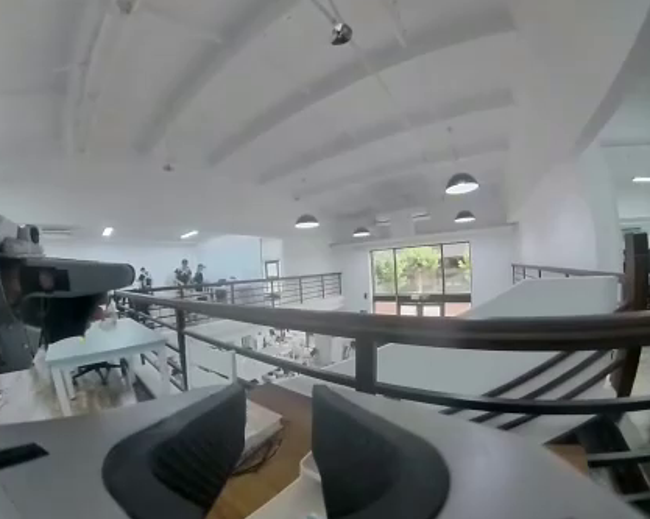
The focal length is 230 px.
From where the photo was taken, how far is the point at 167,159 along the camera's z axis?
4197 mm

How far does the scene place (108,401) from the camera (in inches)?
58.41

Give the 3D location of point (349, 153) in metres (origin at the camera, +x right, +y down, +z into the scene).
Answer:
(0.607, -2.363, 5.102)

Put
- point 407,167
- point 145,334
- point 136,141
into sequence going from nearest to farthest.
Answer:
point 145,334 → point 136,141 → point 407,167

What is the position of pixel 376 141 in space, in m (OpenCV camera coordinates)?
(1.070, -2.331, 4.463)

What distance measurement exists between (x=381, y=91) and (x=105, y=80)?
3.852 meters

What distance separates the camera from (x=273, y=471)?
406 mm

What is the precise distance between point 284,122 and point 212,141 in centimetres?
151.2

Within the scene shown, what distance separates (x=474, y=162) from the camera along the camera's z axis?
5.124 metres

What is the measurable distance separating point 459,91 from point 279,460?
15.854 feet

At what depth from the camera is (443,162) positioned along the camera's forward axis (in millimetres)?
5197

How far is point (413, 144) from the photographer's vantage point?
4794mm

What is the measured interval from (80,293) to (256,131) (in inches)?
179.15

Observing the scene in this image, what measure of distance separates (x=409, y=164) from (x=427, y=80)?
8.004ft

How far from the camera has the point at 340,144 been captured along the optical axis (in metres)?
4.751

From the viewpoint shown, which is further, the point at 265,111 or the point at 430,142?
the point at 430,142

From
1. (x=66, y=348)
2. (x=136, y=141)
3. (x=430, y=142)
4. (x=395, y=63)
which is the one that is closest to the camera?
(x=66, y=348)

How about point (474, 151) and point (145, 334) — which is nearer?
point (145, 334)

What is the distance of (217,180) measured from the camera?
541.3cm

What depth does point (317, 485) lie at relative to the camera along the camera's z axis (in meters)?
0.333

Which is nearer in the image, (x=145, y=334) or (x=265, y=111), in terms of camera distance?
(x=145, y=334)

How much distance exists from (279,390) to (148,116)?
4.321 meters

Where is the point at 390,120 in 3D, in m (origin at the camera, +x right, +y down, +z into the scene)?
(1.314, -2.618, 4.178)
